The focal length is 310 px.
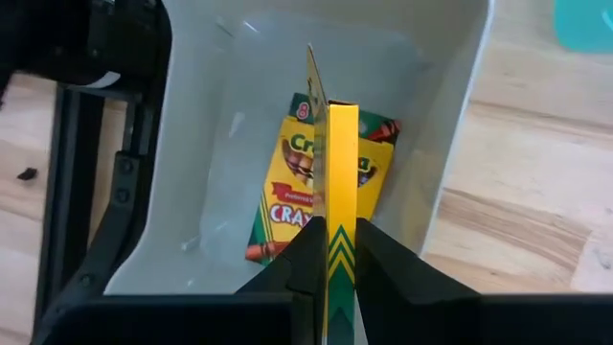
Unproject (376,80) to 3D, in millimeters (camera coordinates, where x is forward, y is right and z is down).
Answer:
(193, 42, -60)

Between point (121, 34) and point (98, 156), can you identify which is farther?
point (98, 156)

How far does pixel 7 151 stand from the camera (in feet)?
0.805

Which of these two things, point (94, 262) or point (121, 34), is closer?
point (121, 34)

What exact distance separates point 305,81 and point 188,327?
18.3 centimetres

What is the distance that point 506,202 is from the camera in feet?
0.628

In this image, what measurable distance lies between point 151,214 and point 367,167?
126 millimetres

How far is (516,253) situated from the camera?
19.4 cm

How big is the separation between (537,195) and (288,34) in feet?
0.607

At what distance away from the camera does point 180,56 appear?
0.158m

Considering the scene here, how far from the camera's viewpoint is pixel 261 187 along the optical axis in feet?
0.699

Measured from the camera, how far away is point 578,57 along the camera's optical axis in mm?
176

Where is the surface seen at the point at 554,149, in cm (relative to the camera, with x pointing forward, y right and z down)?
(18.4, 14.7, -1.6)

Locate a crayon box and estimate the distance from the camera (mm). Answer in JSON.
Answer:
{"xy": [341, 192], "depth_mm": 91}

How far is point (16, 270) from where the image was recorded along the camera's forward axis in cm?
25.5

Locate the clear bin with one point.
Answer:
[450,125]

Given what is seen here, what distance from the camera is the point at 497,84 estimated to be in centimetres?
18.5

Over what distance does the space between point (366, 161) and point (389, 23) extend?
0.085 m

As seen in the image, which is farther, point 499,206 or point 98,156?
point 98,156
